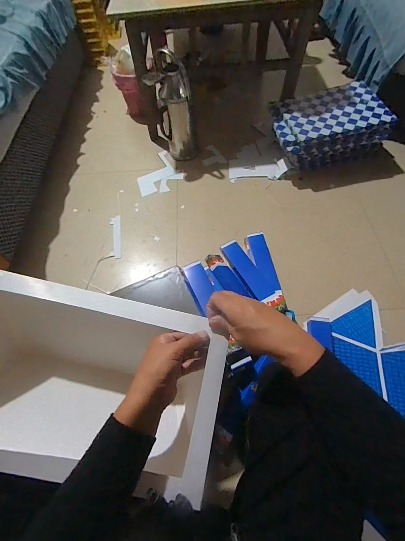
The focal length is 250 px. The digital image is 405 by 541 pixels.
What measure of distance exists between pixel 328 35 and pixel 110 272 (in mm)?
2373

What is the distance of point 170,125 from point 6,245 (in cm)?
83.8

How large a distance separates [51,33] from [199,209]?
3.787 feet

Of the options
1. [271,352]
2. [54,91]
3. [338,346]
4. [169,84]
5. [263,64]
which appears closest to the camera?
[271,352]

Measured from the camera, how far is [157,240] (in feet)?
3.463

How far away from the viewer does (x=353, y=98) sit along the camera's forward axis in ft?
3.598

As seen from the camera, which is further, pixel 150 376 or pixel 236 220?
pixel 236 220

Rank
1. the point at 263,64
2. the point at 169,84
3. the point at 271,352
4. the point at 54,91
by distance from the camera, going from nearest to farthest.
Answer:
the point at 271,352, the point at 169,84, the point at 54,91, the point at 263,64

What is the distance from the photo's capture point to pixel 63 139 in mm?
1292

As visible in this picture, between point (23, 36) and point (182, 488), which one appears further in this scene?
point (23, 36)

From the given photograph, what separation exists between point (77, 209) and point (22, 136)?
33.9cm

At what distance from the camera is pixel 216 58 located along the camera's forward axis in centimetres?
154.7

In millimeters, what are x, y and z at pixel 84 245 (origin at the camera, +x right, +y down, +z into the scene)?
(-499, -104, 1042)

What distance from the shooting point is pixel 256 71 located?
5.466 feet

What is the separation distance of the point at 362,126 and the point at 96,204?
118.9cm

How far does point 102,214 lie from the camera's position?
1121 millimetres

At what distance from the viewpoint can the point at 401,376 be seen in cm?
74.1

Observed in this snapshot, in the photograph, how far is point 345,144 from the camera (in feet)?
3.680

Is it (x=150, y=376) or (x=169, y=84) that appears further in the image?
(x=169, y=84)

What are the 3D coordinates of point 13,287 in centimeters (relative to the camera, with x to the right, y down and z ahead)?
(-28.1, 2.5, 36.7)

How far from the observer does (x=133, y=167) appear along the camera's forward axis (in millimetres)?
1285

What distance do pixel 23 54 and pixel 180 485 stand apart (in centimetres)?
151.6

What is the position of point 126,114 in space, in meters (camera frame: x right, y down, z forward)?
(-0.462, -0.944, 1.498)
